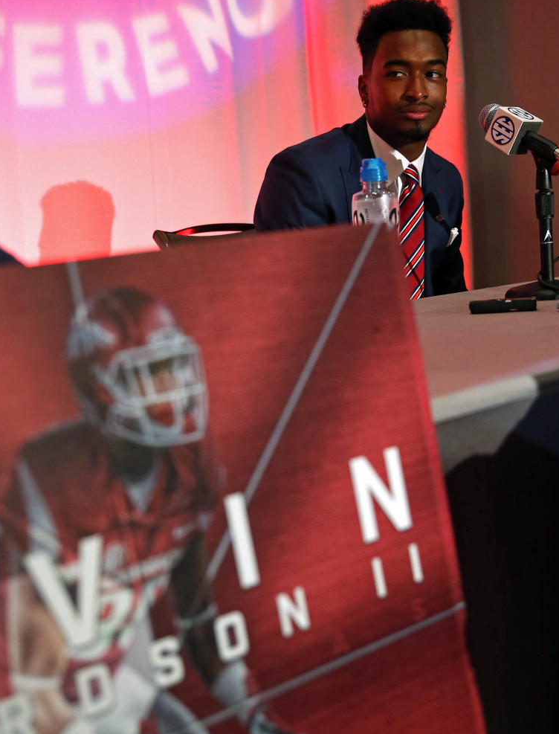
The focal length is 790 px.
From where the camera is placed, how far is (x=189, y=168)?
252cm

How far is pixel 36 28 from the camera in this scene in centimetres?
222

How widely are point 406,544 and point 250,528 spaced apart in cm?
11

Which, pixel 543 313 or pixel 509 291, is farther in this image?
pixel 509 291

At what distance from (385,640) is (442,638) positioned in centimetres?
5

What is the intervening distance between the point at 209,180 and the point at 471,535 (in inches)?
84.1

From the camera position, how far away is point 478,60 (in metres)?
2.97

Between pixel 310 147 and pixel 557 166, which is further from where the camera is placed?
pixel 310 147

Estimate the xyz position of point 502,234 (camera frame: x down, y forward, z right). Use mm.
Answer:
(-506, 3025, 854)

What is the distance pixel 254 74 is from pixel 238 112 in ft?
0.44

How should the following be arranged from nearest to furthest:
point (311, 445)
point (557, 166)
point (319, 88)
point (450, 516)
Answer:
point (311, 445)
point (450, 516)
point (557, 166)
point (319, 88)

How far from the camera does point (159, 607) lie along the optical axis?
1.30 ft

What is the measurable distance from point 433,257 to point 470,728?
1.35 m

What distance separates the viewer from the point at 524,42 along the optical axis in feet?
9.27

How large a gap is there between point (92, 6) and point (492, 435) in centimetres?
212

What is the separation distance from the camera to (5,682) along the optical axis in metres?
0.35

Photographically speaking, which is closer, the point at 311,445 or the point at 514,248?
the point at 311,445

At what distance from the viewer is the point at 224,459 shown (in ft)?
1.38

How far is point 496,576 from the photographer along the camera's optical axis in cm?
61

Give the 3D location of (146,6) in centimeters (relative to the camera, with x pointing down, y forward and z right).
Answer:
(-108, 234, -40)

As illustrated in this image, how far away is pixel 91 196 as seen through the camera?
7.82 feet

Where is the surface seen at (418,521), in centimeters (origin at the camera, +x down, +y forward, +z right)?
(10, 49, 9)

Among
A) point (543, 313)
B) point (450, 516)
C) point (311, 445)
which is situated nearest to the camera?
point (311, 445)
